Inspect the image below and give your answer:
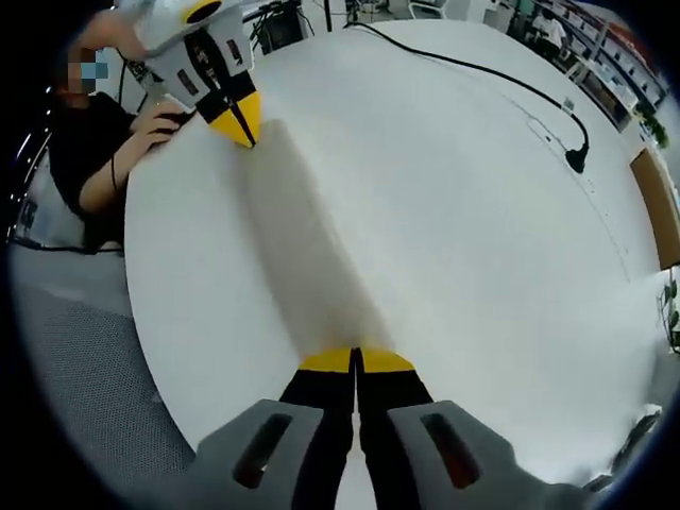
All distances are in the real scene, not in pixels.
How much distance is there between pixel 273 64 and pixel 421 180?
1.166ft

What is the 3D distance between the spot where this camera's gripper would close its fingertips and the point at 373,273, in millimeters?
51

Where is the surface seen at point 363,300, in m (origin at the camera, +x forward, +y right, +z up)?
(0.156, 0.009, -0.037)

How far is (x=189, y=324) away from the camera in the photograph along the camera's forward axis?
0.159 metres

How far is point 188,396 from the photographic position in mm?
137

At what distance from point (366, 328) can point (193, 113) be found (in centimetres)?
41.7

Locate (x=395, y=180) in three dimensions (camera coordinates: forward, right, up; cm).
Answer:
(18.4, 3.8, 5.9)

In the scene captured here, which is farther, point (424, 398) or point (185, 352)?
point (185, 352)

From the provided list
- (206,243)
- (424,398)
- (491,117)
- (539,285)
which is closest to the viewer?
(424,398)

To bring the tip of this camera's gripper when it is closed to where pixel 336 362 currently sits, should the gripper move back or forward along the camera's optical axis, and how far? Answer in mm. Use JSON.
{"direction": "back", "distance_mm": 39}

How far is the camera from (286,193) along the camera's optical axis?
188mm

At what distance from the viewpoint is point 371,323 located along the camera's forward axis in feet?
0.494

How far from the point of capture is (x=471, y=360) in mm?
135

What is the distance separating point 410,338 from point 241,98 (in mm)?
227

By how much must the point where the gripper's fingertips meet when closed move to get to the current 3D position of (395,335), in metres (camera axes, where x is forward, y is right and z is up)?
(0.019, 0.020, -0.005)

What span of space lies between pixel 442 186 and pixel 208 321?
0.235 m

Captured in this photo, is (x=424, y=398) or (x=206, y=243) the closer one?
(x=424, y=398)

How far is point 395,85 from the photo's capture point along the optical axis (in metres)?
0.230

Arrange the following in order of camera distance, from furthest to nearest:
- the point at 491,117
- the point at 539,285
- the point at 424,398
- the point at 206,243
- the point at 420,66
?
the point at 420,66 > the point at 491,117 > the point at 206,243 > the point at 539,285 > the point at 424,398

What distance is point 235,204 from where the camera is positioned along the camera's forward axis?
19.1cm

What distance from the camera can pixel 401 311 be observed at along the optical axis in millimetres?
152

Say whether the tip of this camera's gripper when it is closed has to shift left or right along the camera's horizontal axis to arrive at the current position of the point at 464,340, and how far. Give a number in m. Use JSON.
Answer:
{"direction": "right", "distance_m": 0.073}

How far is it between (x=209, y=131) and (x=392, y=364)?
1.116 feet

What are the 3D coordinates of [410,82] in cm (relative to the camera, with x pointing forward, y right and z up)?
(23.2, 7.9, 22.2)

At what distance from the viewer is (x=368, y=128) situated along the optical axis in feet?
0.676

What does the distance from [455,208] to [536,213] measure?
96mm

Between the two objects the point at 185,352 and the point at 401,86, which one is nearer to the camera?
the point at 185,352
